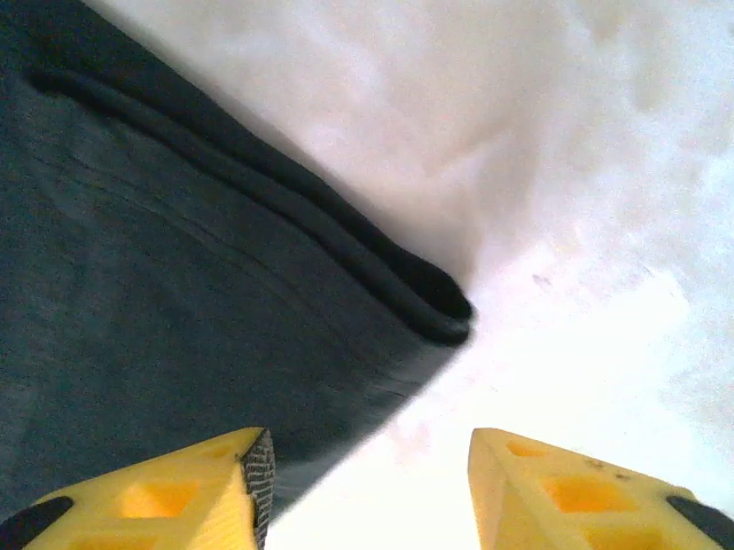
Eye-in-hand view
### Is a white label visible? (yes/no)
No.

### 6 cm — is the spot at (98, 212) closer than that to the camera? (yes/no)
No.

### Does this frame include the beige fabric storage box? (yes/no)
No.

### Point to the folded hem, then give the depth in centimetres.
(424, 298), 12.8 cm

